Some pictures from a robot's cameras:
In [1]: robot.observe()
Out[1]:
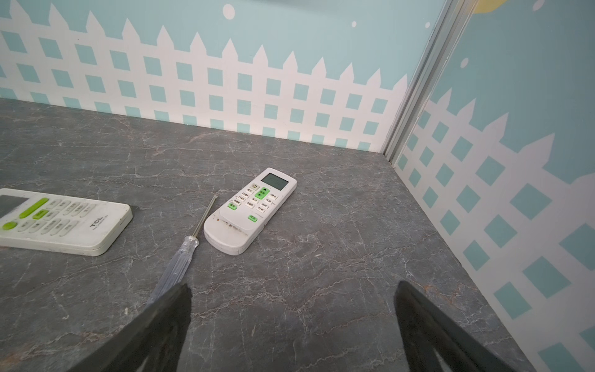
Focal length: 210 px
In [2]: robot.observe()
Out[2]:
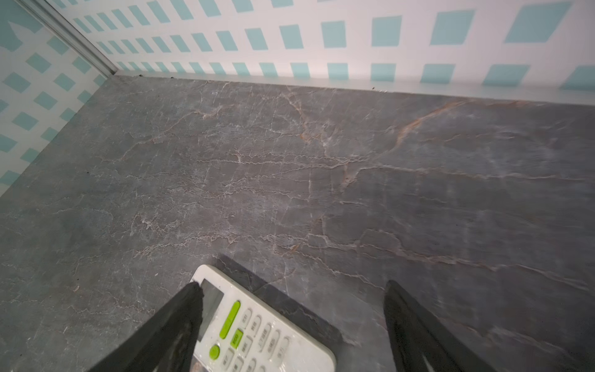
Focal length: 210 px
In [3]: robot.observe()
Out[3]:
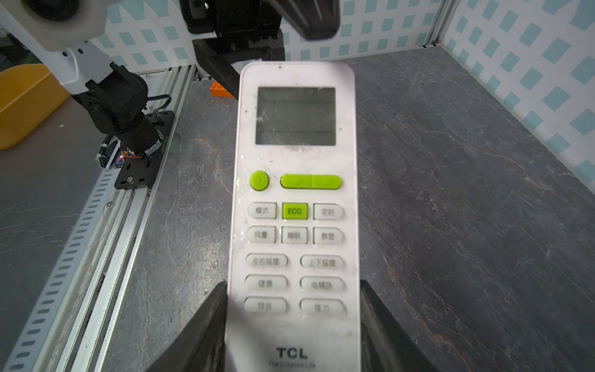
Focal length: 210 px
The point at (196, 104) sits 520 millimetres from the camera.
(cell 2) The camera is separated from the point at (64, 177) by 377 millimetres.
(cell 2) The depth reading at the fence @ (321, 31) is 260 millimetres.
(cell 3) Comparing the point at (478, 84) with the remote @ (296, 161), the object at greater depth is the point at (478, 84).
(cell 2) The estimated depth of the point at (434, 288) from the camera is 150 millimetres.
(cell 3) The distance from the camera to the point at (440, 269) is 278 millimetres.
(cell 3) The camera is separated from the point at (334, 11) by 81 millimetres.
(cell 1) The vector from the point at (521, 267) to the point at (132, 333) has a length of 379 millimetres.
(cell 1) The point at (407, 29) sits 394 millimetres from the camera.
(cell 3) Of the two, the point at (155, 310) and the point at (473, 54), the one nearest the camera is the point at (155, 310).
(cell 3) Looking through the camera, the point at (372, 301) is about 78 millimetres away.
